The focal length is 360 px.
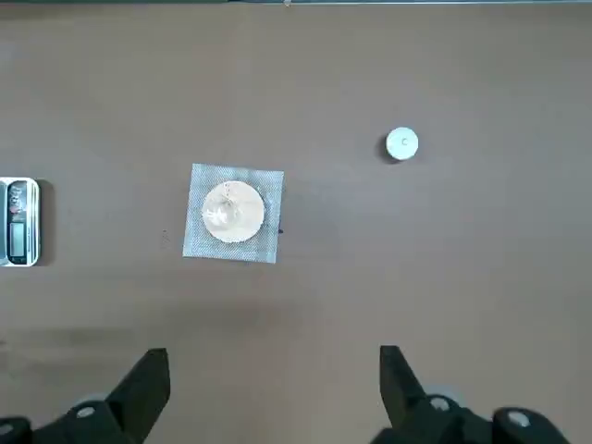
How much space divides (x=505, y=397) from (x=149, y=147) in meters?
0.753

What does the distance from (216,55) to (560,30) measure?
0.595 m

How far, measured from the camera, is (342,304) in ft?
2.024

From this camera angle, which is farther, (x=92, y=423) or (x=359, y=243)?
(x=359, y=243)

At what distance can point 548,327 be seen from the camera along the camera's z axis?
0.616 m

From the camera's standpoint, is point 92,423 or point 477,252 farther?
point 477,252

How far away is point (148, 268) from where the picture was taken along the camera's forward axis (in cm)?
61.6

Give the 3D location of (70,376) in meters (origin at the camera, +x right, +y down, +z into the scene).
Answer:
(-0.392, 0.266, 0.615)

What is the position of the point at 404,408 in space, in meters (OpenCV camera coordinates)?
(0.032, 0.056, 0.107)

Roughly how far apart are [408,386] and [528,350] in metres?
0.650

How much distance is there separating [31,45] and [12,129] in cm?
14.9

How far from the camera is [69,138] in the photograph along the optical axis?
0.615 meters

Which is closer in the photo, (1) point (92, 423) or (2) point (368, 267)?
(1) point (92, 423)

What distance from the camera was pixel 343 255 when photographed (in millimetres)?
617

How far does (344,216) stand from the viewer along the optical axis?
2.024 feet

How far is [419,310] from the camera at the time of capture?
617 millimetres

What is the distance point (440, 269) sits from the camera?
0.617 metres

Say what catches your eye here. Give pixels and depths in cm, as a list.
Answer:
- small stand [234, 211]: 48.0 cm
